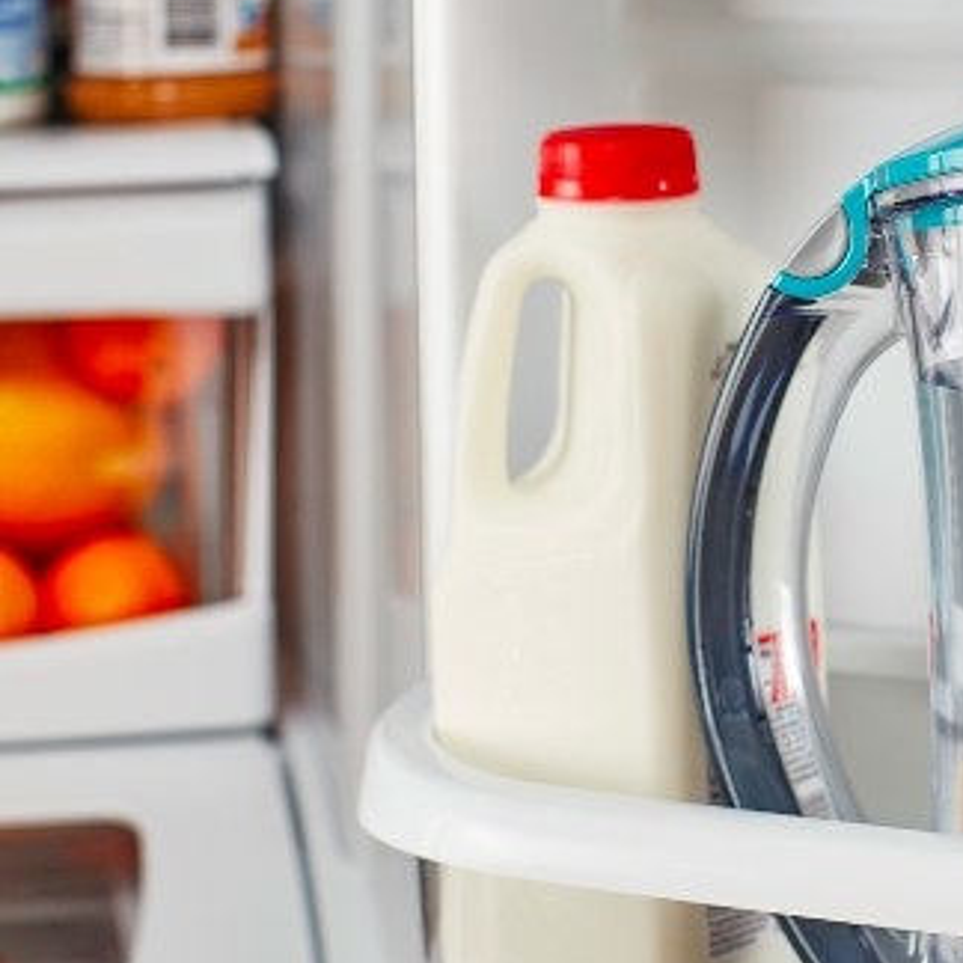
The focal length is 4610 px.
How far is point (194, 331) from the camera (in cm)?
184.7
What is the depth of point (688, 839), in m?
1.10
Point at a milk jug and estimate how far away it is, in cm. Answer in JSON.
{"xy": [589, 616], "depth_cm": 115.5}
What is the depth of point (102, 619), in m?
1.83
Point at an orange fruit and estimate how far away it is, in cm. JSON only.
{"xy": [141, 355], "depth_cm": 183.5}
